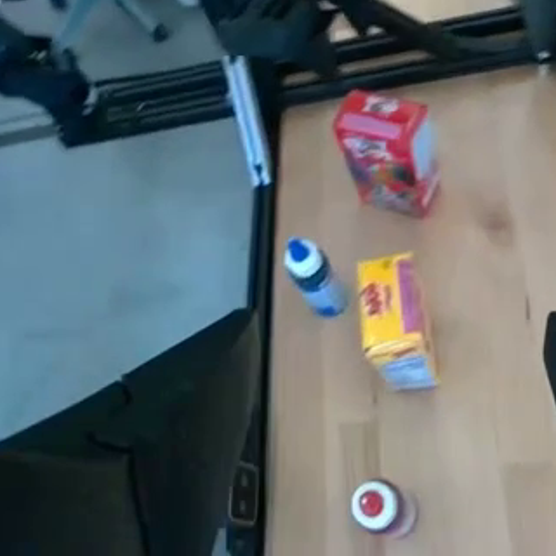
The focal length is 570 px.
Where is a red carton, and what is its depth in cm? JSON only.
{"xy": [383, 124], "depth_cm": 46.7}
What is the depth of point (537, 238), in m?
0.52
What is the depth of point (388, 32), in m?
0.58
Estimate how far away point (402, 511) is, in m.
0.38
